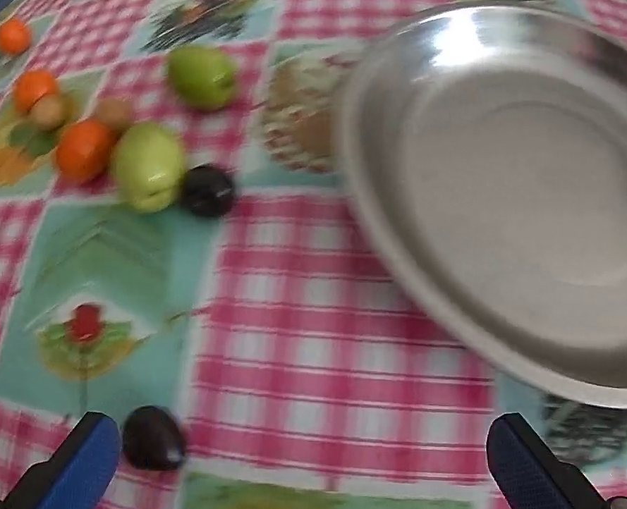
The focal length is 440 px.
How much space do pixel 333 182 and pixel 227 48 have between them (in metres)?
0.138

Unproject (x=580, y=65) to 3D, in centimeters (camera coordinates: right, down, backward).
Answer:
(17.0, -12.5, -21.9)

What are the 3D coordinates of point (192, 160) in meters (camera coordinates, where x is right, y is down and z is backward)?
(-0.065, -0.052, -0.224)

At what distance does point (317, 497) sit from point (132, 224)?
158 millimetres

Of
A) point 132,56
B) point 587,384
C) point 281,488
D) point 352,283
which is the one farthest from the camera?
point 132,56

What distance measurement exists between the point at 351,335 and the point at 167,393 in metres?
0.081

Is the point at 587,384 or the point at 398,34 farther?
the point at 398,34

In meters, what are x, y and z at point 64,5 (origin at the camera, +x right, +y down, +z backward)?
(-0.262, -0.276, -0.352)

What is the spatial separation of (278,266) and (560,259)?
130 millimetres

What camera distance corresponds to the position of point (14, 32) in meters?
0.302

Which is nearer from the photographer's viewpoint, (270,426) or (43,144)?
(270,426)

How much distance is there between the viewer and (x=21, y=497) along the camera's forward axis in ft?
0.196

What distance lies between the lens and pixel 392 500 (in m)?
0.139

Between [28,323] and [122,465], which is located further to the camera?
[28,323]

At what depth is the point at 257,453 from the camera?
0.503ft

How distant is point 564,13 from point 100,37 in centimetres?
35.4

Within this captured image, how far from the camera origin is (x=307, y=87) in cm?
23.9

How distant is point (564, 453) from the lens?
0.138m

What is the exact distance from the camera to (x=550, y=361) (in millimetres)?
147

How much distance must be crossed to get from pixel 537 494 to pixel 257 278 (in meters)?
0.142

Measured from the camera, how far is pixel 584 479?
66mm

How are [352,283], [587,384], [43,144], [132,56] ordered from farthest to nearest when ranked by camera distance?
[132,56] > [43,144] > [352,283] > [587,384]

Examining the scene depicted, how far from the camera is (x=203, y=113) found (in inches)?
9.45
